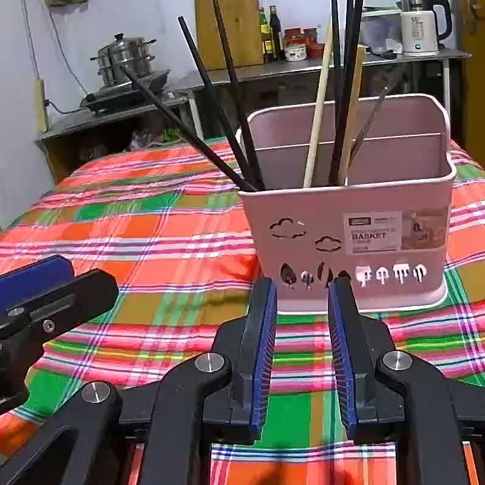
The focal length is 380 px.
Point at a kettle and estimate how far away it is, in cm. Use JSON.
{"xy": [417, 20], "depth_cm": 123.1}
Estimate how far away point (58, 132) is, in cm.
131.1
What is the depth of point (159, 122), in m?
1.421
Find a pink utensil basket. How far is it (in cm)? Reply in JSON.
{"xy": [380, 228], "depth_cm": 24.1}
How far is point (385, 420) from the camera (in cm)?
6.3
